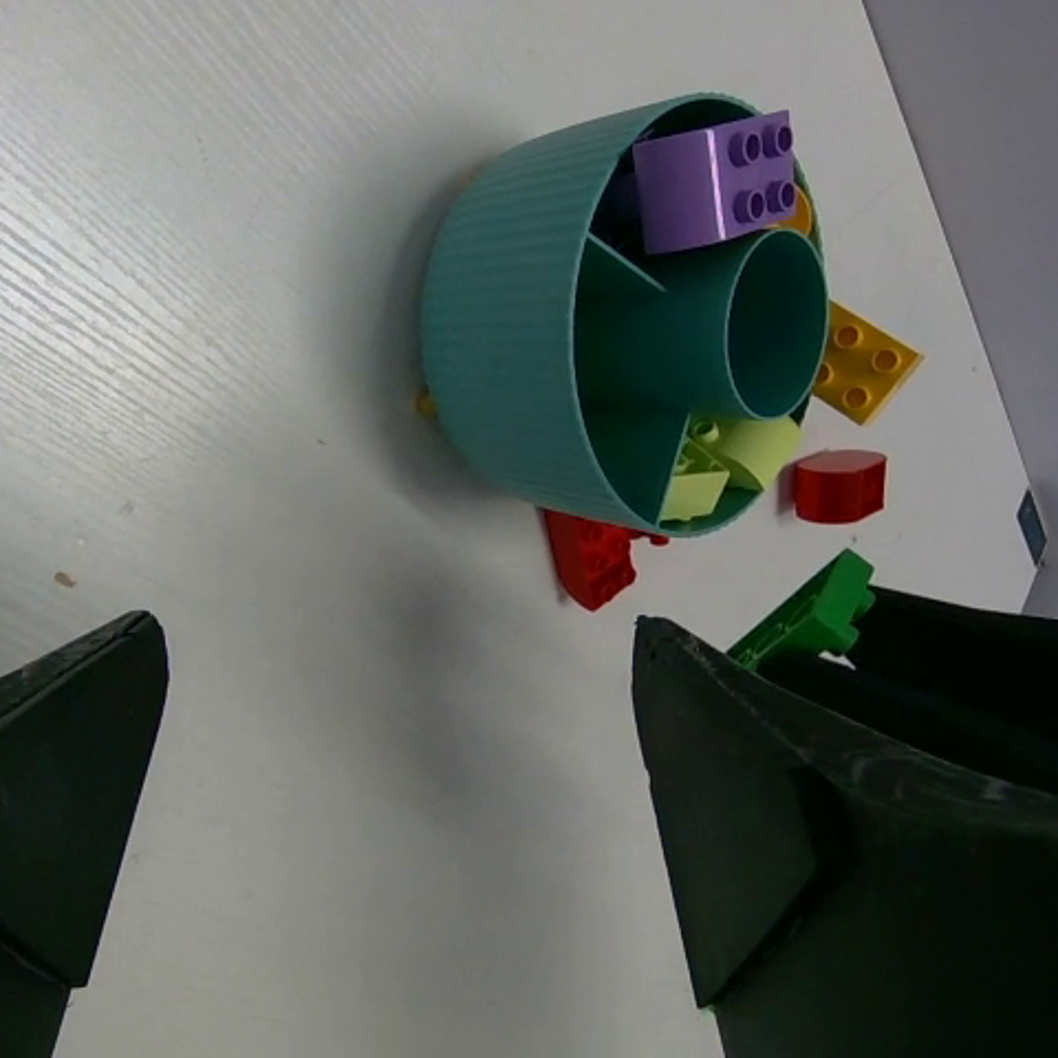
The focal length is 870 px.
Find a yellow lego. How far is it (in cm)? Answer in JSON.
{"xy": [867, 364], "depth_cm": 31.6}
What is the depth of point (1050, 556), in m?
0.91
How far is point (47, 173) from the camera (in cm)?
24.7
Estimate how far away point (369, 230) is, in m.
0.32
